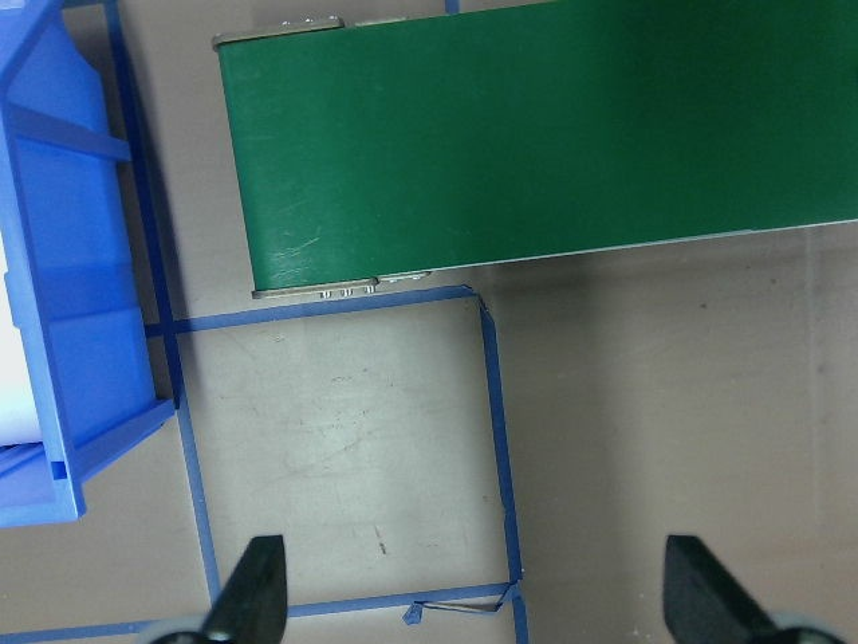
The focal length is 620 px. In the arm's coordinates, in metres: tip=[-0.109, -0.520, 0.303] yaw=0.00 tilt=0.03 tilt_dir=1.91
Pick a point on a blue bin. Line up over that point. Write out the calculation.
Blue bin: pixel (94, 405)
Spot straight below the gripper: (456, 365)
Gap right in the picture: about -0.227 m
Gap up in the picture: about -0.008 m
Picture right, in the arm's axes = (cos(yaw), sin(yaw)) = (cos(0.00), sin(0.00)) = (1.000, 0.000)
Picture up, in the arm's axes = (-sin(yaw), cos(yaw)) = (0.000, 1.000)
Move = gap right * picture right + gap up * picture up = -0.227 * (1.000, 0.000) + (-0.008) * (0.000, 1.000) = (-0.227, -0.008) m
Target = tip + move = (-0.109, -0.520) + (-0.227, -0.008) = (-0.336, -0.528) m
Distance to move = sqrt((-0.227)^2 + (-0.008)^2) = 0.227 m
Lined up before the move (within 0.02 m)? 0.227 >= 0.02, so no
